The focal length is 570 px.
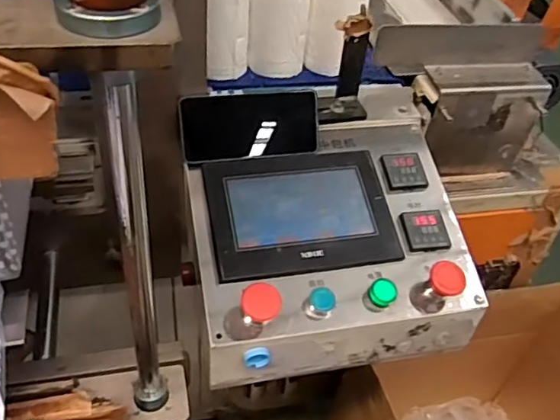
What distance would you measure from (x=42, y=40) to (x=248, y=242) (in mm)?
371

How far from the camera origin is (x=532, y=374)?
1.233m

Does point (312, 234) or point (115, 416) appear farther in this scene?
point (312, 234)

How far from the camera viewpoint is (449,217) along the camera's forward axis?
676 millimetres

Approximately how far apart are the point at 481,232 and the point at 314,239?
0.468 m

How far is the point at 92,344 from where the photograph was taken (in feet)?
2.830

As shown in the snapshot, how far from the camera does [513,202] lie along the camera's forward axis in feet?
3.028

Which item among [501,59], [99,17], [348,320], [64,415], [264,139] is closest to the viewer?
[99,17]

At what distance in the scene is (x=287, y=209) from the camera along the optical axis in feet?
2.116

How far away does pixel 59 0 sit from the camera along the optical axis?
0.288 m

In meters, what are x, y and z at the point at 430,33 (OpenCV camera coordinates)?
(0.209, -0.245, 0.796)

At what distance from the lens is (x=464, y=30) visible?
2.658ft

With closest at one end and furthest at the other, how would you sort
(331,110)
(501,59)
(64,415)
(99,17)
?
(99,17) → (64,415) → (331,110) → (501,59)

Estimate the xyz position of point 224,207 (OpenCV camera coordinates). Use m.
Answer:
(-0.062, -0.003, 0.635)

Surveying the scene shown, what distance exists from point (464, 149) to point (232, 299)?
489 millimetres

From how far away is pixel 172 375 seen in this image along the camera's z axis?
0.595 metres

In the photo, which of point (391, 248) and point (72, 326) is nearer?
point (391, 248)

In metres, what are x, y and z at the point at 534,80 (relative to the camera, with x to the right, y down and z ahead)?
(0.374, -0.191, 0.841)

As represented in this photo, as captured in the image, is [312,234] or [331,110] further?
[331,110]

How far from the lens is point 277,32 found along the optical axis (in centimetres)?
75.0

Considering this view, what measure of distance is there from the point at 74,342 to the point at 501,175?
711 mm

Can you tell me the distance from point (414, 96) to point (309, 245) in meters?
0.322

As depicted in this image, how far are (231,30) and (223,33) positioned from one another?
1.1 centimetres
